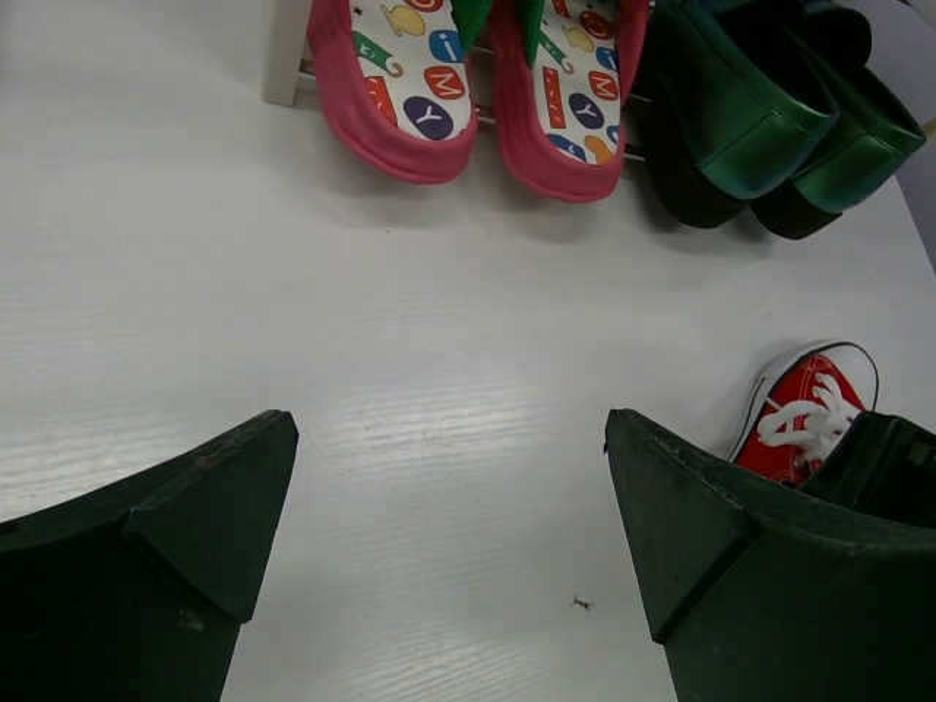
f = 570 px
**Coming at the flip-flop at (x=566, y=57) from the side nearest the gripper: is that from the right or left in the image?**
Left

**Sorting detections by x ascending, would the red sneaker come after or before an object sitting exactly at the image centre?**
After

**A person facing the same way as the camera: which side of the flip-flop is the red sneaker on for them, left or right?**
Right

**If pixel rows were numbered from the bottom of the photo upward, which of the flip-flop or the red sneaker would sit on a lower-numbered row?**
The red sneaker

